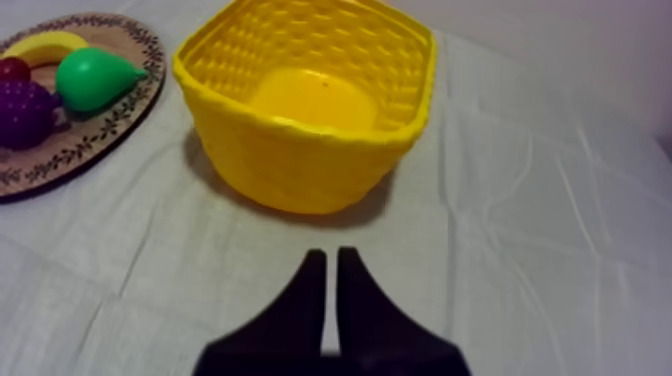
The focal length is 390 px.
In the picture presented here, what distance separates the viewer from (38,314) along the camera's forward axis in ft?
0.640

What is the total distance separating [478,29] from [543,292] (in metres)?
0.430

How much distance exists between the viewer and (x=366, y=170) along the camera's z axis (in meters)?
0.255

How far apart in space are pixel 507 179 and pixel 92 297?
40.1 cm

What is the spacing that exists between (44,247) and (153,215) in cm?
9.5

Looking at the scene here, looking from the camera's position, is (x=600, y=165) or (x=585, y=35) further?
(x=585, y=35)

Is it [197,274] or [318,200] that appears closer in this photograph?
[197,274]

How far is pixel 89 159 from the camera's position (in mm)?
270

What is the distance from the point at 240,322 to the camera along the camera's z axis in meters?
0.240

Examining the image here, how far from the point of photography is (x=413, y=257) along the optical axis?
307 mm

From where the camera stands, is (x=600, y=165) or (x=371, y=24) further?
(x=600, y=165)

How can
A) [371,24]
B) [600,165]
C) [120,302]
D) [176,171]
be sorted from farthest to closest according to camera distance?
[600,165], [371,24], [176,171], [120,302]

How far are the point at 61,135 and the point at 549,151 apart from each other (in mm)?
548

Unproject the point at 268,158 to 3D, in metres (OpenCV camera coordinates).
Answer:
(-0.050, -0.020, 0.245)

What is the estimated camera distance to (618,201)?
0.433 m

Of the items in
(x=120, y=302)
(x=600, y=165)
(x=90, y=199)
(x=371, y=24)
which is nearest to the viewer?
(x=120, y=302)

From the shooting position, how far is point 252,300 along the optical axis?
0.253 meters

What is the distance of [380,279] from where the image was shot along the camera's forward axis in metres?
0.287

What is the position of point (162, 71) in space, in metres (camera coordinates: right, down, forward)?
(-0.189, -0.121, 0.353)

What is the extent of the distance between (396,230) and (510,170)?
17.5 centimetres

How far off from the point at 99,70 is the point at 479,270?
14.87 inches

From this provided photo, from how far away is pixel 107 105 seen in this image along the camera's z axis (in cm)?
31.2

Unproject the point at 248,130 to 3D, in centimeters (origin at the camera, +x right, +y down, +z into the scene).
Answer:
(-5.8, -3.5, 22.3)
